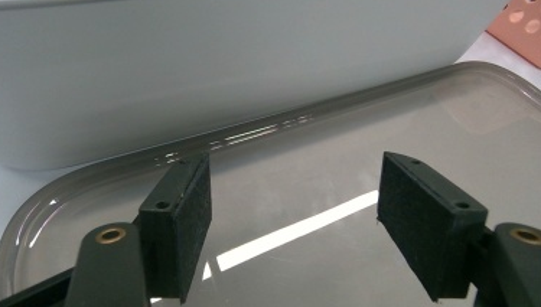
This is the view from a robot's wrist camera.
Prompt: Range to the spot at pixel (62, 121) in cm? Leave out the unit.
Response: 10.9

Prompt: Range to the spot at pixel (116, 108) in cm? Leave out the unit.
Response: 11.5

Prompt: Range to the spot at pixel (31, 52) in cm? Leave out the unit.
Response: 8.5

